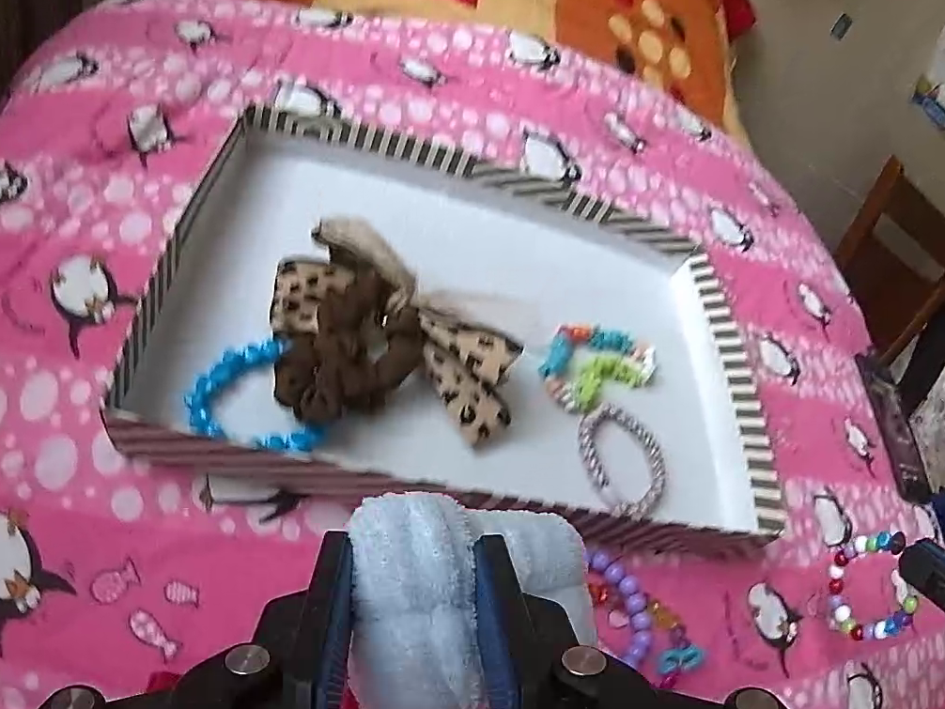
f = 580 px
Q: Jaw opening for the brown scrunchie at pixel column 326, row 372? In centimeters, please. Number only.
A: 4.3
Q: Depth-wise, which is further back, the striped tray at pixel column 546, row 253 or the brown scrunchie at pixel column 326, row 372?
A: striped tray
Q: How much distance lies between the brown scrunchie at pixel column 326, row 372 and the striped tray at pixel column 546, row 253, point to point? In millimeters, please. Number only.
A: 194
